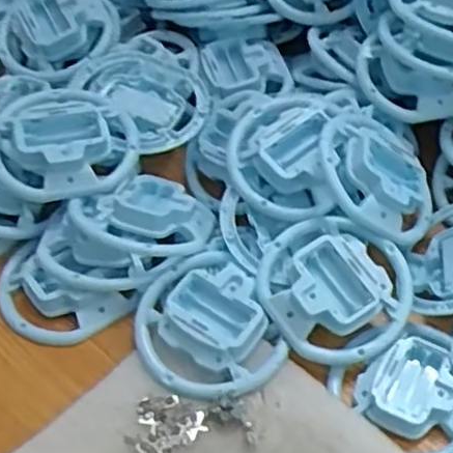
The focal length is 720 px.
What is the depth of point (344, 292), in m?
0.47
